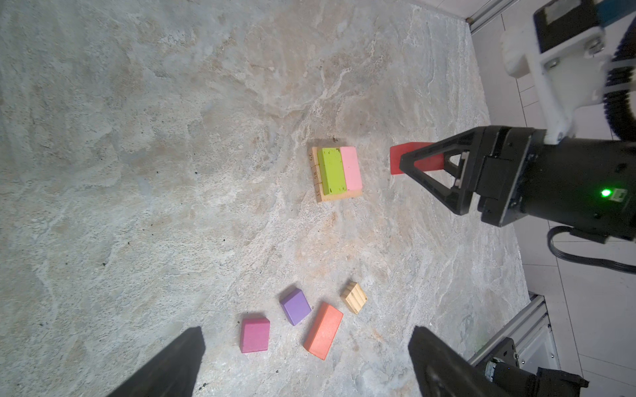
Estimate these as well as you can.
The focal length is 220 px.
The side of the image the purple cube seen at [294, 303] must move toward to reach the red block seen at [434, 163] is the right.
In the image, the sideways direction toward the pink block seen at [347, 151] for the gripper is right.
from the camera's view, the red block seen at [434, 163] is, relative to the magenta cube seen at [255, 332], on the right.
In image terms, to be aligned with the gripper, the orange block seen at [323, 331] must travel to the left.
